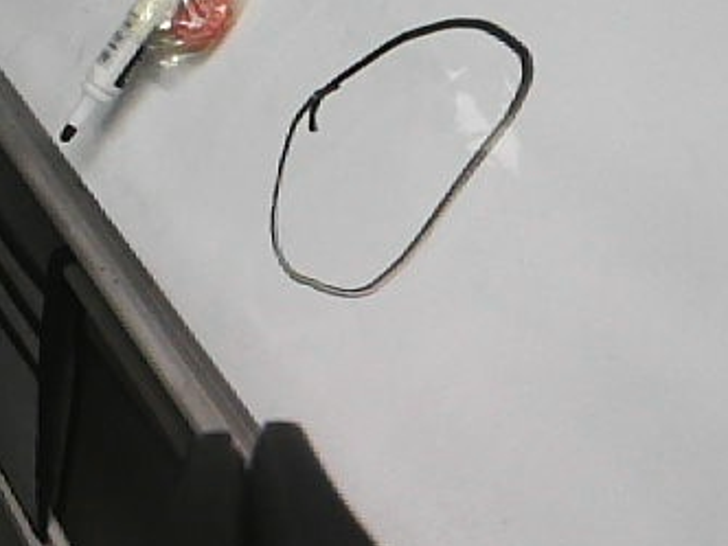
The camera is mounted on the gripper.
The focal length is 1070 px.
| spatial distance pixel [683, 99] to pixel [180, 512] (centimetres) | 24.5 |
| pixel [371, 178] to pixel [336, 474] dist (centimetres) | 9.5 |
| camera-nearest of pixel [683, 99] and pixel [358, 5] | pixel [683, 99] |
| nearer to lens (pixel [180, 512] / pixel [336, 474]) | pixel [180, 512] |
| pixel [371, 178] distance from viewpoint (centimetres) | 35.1 |
